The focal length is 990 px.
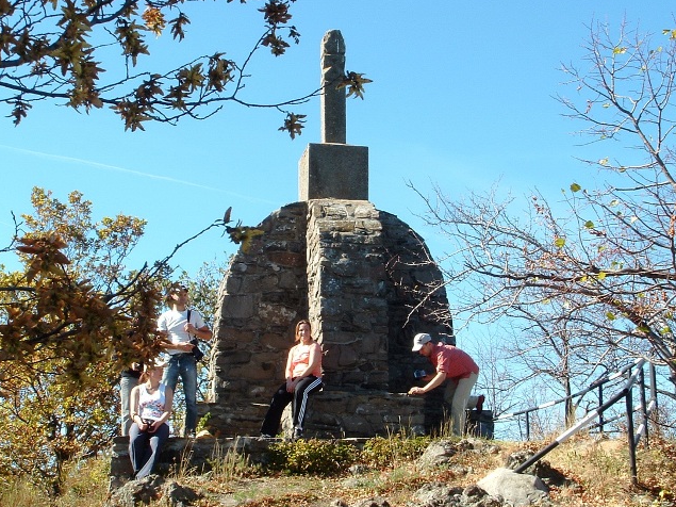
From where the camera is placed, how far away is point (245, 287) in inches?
493

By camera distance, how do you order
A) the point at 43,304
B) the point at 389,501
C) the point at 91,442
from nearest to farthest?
the point at 43,304 < the point at 389,501 < the point at 91,442

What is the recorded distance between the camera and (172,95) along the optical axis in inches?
220

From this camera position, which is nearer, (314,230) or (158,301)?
(158,301)

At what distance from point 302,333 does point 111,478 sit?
8.62 feet

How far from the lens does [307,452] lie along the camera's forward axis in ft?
32.3

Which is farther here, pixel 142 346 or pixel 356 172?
pixel 356 172

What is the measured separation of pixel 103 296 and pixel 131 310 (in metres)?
0.18

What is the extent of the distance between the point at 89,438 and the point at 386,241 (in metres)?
6.99

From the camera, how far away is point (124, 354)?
4772 mm

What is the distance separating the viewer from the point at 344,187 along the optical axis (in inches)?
529

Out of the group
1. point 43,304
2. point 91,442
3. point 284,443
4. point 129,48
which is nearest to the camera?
point 43,304

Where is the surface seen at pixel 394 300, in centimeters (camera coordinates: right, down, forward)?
(72, 60, 1260)

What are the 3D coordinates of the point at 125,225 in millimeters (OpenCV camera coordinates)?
(-4408, -584, 20467)

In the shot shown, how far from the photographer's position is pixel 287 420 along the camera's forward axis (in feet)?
37.7

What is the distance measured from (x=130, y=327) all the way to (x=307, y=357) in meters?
5.85

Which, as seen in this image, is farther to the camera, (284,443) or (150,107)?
(284,443)

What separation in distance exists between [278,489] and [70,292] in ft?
15.8

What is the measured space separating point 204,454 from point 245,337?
2670 mm

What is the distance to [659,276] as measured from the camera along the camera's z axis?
7.88m

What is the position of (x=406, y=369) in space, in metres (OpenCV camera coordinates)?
(0.86, 1.46, 12.52)

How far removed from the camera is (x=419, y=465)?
30.5ft

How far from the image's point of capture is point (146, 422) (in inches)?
377
